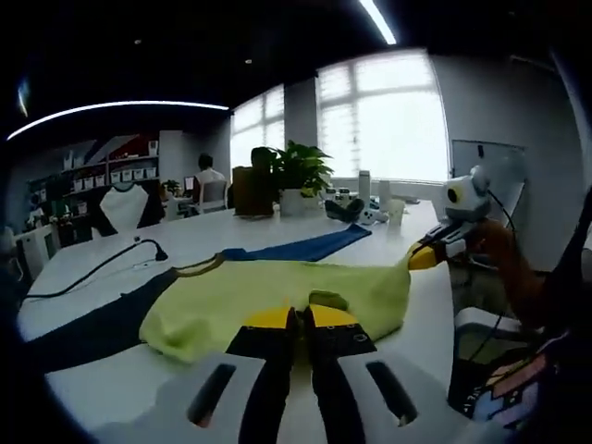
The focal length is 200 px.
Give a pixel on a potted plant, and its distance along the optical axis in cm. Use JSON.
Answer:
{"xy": [298, 171], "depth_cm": 87.6}

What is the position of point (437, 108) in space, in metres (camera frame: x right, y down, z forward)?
(1.555, -1.275, 1.571)

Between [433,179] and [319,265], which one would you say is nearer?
[319,265]

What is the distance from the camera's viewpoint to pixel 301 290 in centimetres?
29.5

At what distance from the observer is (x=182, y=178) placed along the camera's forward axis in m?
4.324

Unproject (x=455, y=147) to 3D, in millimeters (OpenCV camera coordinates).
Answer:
(1460, -682, 1332)

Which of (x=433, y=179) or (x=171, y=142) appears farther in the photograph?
(x=171, y=142)

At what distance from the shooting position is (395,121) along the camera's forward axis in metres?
1.946

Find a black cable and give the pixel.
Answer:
[92,268]

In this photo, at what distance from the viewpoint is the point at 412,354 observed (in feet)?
0.479

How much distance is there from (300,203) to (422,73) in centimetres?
233.6

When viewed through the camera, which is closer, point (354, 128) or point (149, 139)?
point (354, 128)

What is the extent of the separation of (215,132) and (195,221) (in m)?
4.511

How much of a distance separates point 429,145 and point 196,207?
303.8cm

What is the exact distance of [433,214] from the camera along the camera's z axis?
0.902 m

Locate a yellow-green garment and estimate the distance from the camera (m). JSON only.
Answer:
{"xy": [277, 291], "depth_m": 0.294}

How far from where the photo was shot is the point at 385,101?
194.9cm

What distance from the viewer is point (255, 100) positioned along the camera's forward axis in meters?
3.347

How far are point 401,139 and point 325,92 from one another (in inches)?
52.09

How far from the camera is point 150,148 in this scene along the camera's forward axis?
3455 mm

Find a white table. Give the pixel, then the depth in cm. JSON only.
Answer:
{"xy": [213, 236], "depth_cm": 61.4}
